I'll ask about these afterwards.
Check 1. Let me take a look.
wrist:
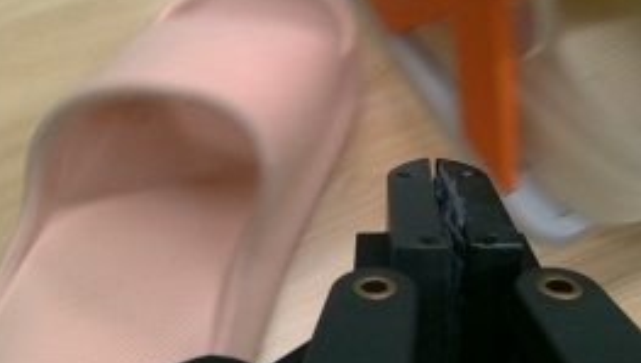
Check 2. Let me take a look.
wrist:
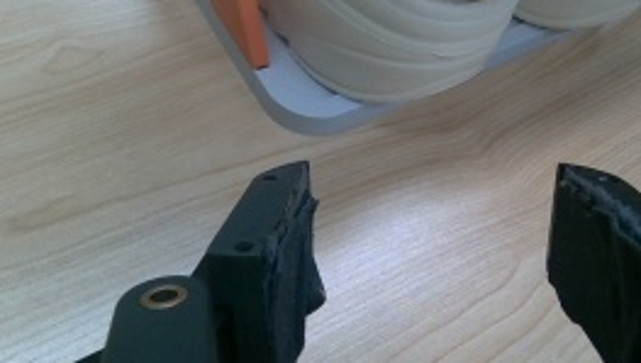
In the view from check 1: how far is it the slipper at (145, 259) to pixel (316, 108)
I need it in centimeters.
9.4cm.
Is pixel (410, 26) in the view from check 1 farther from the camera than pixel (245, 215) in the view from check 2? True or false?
True.
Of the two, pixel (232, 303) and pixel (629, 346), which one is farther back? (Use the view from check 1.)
Pixel (232, 303).
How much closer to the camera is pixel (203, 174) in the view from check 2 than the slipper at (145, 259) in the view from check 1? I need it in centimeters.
3.0cm.
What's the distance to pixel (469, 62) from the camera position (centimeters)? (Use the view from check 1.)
22.7cm.
